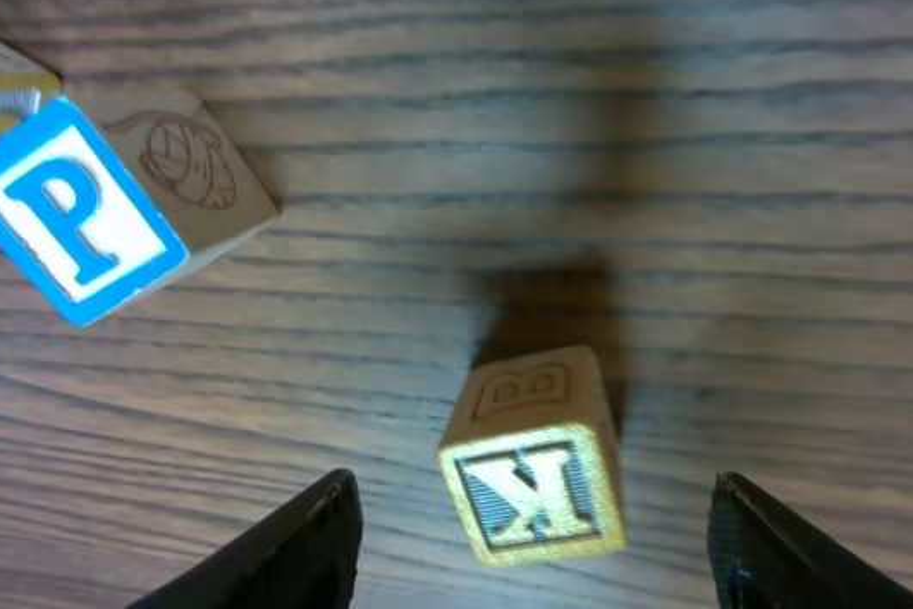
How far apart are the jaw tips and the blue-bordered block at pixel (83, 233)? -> 8.6 centimeters
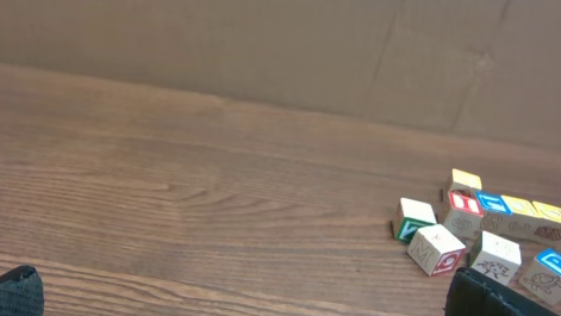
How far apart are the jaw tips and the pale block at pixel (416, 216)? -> 31.7 centimeters
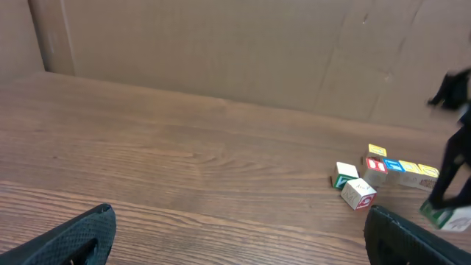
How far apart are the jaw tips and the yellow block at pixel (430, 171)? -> 44.5 centimeters
